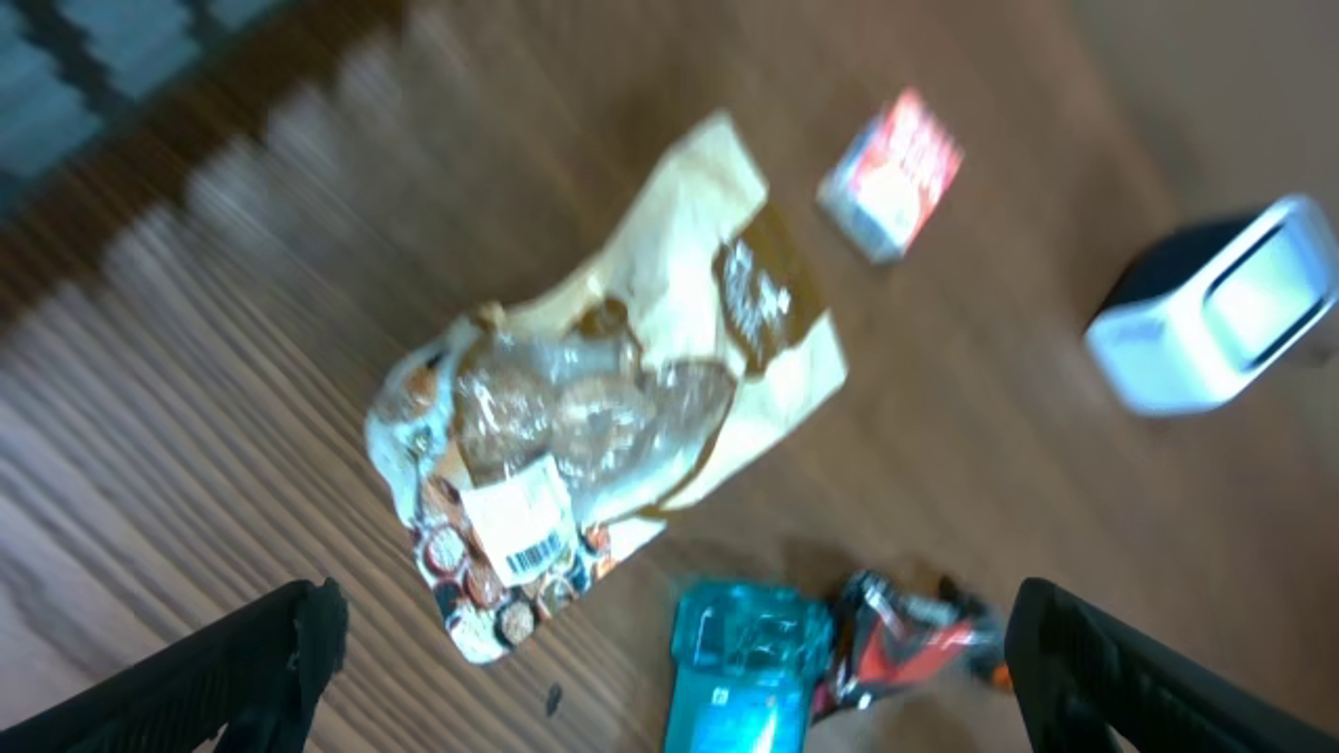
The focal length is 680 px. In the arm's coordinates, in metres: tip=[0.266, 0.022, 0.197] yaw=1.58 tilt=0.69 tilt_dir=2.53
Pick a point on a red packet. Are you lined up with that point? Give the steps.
Red packet: at (881, 191)
Going straight down, the gripper lands at: (456, 502)
Gap right in the image ~ 0.208 m
Gap up in the image ~ 0.156 m
Image right, in the arm's axes = (cos(yaw), sin(yaw)) = (cos(1.58), sin(1.58)) = (-0.009, 1.000)
Image up, in the arm's axes = (-sin(yaw), cos(yaw)) = (-1.000, -0.009)
Move = gap right * image right + gap up * image up = 0.208 * (-0.009, 1.000) + 0.156 * (-1.000, -0.009) = (-0.158, 0.207) m
Goal = tip + move = (0.266, 0.022) + (-0.158, 0.207) = (0.108, 0.229) m
Distance to move = sqrt((-0.158)**2 + 0.207**2) = 0.260 m
Lined up (within 0.02 m)? 0.260 >= 0.02, so no
